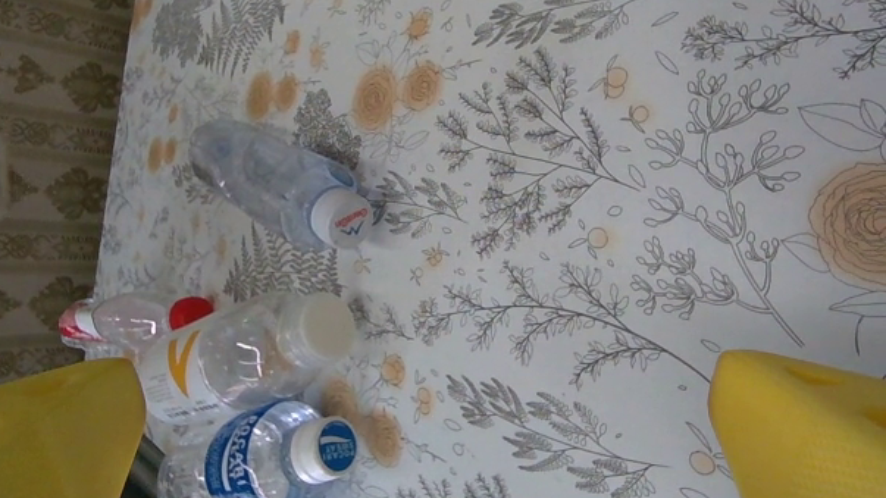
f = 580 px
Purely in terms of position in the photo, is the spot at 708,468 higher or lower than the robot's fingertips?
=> lower
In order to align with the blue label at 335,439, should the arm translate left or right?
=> left
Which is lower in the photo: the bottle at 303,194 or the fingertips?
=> the fingertips
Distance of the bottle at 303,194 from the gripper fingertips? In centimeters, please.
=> 24.3 cm
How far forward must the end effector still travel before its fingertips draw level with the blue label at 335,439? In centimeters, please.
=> 14.1 cm
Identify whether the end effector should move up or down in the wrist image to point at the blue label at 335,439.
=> down
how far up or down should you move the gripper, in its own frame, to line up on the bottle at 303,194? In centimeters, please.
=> 8.2 cm down
